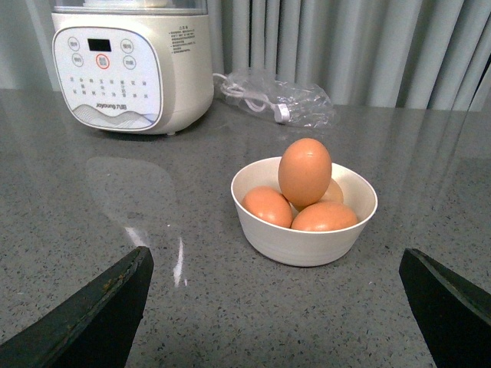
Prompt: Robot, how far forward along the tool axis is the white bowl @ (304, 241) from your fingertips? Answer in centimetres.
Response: around 8.7 cm

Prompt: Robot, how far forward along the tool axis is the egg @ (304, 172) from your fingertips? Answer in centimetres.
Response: around 13.1 cm

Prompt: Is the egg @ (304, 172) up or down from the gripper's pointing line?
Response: down

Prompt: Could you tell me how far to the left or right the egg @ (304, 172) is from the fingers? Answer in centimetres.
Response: right by 3.6 cm

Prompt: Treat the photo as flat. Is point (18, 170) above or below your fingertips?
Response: above

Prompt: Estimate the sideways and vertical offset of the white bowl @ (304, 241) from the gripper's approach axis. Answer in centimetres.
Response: right by 3.2 cm, then down by 6.7 cm

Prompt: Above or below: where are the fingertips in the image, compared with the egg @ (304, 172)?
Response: below

